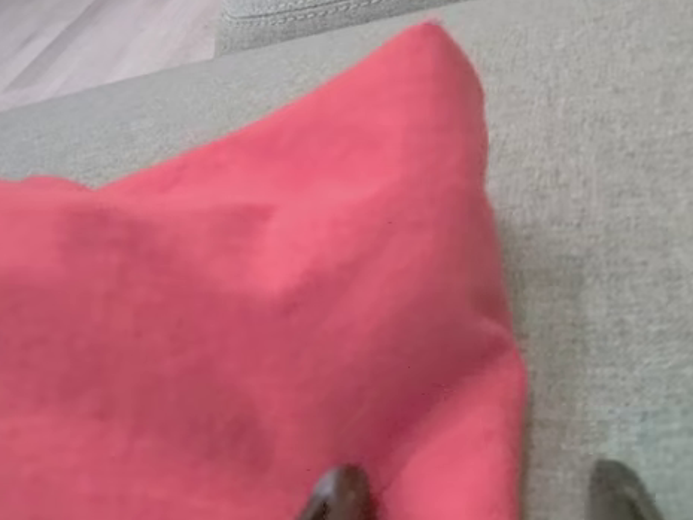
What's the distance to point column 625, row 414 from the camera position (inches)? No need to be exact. 4 inches.
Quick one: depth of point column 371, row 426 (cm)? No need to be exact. 10 centimeters.
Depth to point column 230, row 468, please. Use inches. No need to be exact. 4 inches.
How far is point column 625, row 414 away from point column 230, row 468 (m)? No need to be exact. 0.06 meters.
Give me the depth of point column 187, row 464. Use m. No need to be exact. 0.10 meters.
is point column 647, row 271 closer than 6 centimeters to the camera No.
